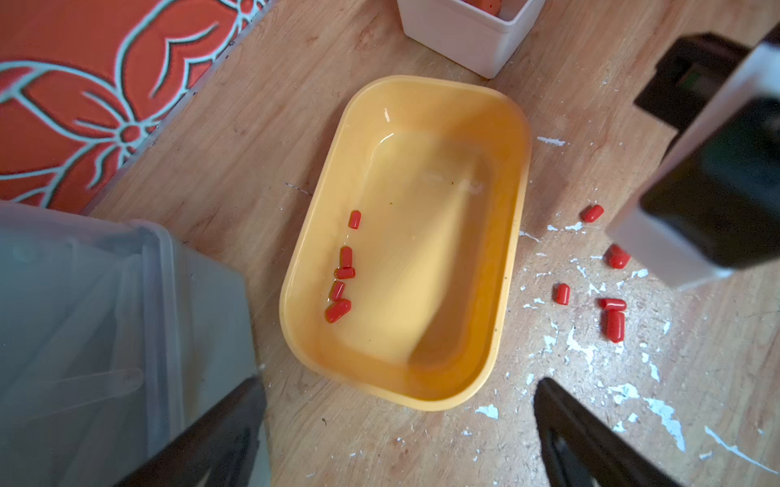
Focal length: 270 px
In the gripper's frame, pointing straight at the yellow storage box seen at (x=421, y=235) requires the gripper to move down.
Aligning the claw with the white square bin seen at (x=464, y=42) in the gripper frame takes 7.8 cm right and 13.1 cm up.
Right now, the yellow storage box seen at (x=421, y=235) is 19.1 cm from the gripper tips.
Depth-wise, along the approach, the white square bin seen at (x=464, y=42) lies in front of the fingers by 29.2 cm.
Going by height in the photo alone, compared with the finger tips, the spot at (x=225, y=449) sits lower.
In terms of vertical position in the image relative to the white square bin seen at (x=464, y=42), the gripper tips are further down.
